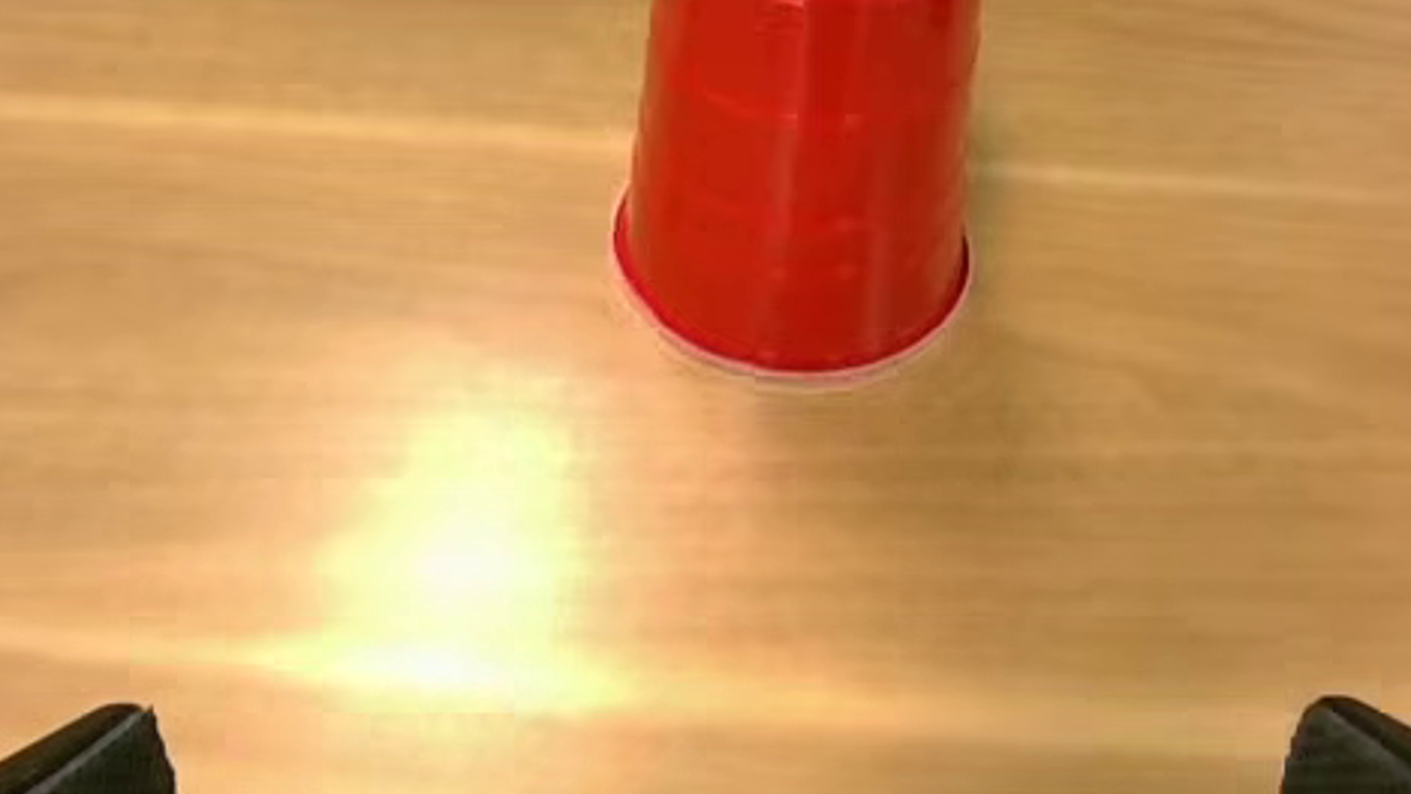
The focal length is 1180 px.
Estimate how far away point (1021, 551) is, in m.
0.267
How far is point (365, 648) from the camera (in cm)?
24.9
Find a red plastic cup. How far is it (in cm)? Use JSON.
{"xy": [789, 239], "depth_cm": 26.6}
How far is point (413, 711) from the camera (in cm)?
24.1
